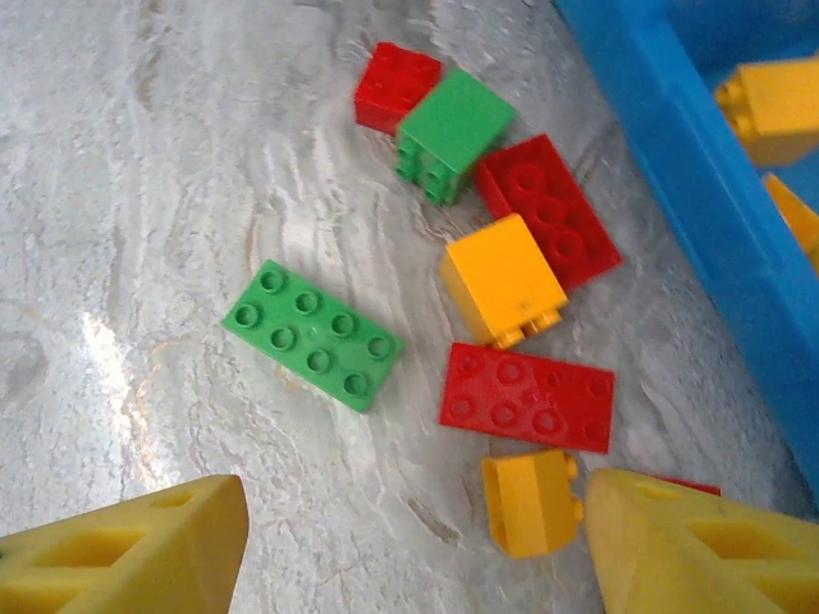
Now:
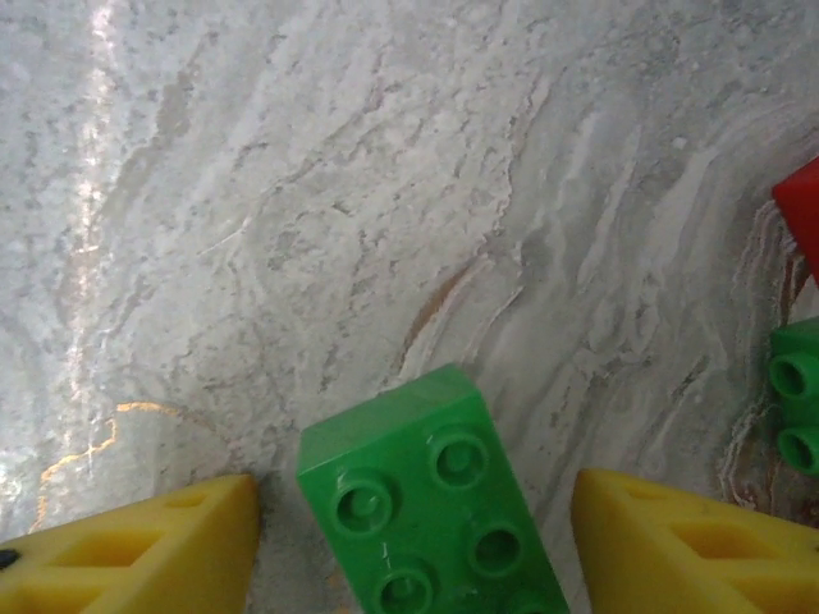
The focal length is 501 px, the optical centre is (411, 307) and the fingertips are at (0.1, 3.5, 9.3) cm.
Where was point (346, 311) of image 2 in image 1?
[217, 265]
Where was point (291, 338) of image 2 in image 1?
[202, 287]
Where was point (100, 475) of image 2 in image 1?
[158, 382]
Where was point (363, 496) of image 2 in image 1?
[244, 311]
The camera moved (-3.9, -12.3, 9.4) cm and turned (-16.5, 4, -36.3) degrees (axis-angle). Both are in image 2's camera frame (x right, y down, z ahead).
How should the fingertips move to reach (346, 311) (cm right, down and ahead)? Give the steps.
Match in image 1: (217, 265)
Lens distortion: small
Without the rotation = (217, 265) rotated by (16.5, -4, 36.3) degrees = (275, -20)
Parallax in y = -20 - 311 = -331 px
Pixels from centre = -20 - 307 = -327 px
Depth = (focal length * move down - pixels from centre * move ahead) / parallax = (501 * (-12.3) - (-327) * 9.4) / (-331) = (-6162.3 - (-3073.8)) / (-331) = -3088.5 / (-331) = 9.3 cm
Right of the camera = (x - centre x) * depth / focal length = (346 - 411) * 9.3 / 501 = -1.2 cm
Down from the camera = (y - centre y) * depth / focal length = (311 - 307) * 9.3 / 501 = 0.1 cm
From the fingertips = (right, down, depth) - fingertips = (-1.2, 0.1, 9.3) - (0.1, 3.5, 9.3) = (-1.3, -3.4, 0.0) cm
Between the fingers? no
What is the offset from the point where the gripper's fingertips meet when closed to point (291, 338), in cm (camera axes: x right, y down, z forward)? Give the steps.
Match in image 1: (202, 287)
Lens distortion: small
Without the rotation = (202, 287) rotated by (16.5, -4, 36.3) degrees = (247, -8)
Parallax in y = -8 - 338 = -346 px
Pixels from centre = -8 - 307 = -315 px
Depth = (focal length * move down - pixels from centre * move ahead) / parallax = (501 * (-12.3) - (-315) * 9.4) / (-346) = (-6162.3 - (-2961)) / (-346) = -3201.3 / (-346) = 9.3 cm
Right of the camera = (x - centre x) * depth / focal length = (291 - 411) * 9.3 / 501 = -2.2 cm
Down from the camera = (y - centre y) * depth / focal length = (338 - 307) * 9.3 / 501 = 0.6 cm
From the fingertips = (right, down, depth) - fingertips = (-2.2, 0.6, 9.3) - (0.1, 3.5, 9.3) = (-2.3, -2.9, 0.0) cm
Between the fingers? no
